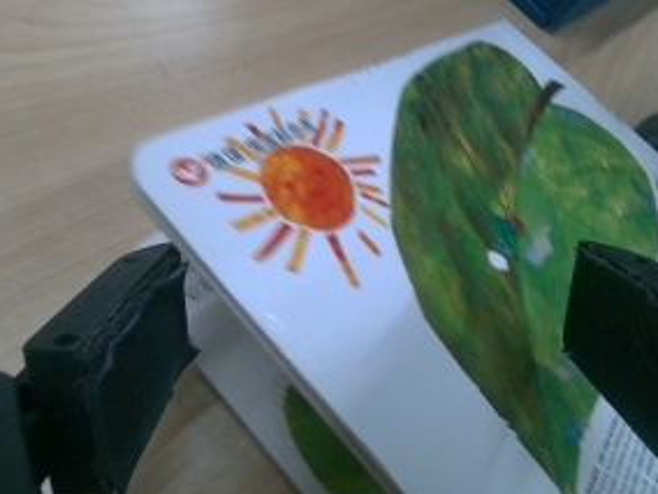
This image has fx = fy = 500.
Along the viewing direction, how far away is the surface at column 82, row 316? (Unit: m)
Approximately 0.068 meters.

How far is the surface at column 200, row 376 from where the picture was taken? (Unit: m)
Approximately 0.126 meters.

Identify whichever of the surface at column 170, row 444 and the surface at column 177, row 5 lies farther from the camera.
The surface at column 177, row 5.

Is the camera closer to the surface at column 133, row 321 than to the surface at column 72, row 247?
Yes.

